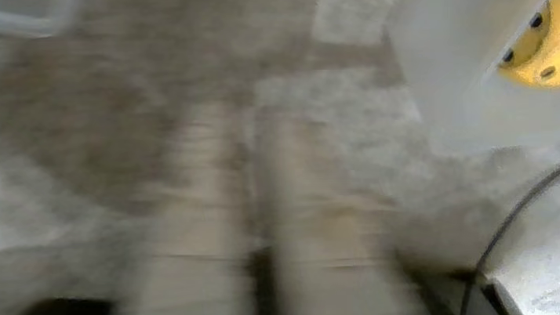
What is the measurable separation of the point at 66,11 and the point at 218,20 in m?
0.069

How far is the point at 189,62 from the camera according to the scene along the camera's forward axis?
0.817 ft

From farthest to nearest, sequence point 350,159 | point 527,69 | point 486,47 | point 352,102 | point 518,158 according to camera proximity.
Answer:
point 518,158, point 350,159, point 352,102, point 527,69, point 486,47

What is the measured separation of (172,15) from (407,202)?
30.7cm

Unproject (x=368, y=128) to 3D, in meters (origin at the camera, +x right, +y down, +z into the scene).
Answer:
(0.057, -0.020, 0.349)

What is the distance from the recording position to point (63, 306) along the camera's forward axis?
0.420 m

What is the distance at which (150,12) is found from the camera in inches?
8.56

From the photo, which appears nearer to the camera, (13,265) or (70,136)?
(70,136)

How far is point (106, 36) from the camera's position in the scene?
8.62 inches

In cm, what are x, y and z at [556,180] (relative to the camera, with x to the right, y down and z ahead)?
(26.1, 2.2, 52.5)

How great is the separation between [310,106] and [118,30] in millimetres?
131

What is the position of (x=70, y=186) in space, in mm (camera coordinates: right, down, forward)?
(-129, 18, 297)

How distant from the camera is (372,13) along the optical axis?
26.5 cm

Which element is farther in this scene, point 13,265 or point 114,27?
point 13,265

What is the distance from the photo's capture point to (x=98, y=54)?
226 mm

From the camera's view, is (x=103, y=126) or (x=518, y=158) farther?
(x=518, y=158)

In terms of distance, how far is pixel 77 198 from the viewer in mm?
309

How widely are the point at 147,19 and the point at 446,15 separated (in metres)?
0.134

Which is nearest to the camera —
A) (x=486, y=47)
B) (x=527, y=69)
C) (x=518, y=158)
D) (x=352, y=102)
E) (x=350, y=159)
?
(x=486, y=47)

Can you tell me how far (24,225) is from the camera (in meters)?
0.314

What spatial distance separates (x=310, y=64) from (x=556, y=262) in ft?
2.072

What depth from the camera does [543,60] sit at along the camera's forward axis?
254 mm

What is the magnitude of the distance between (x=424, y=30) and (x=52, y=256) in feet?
0.954
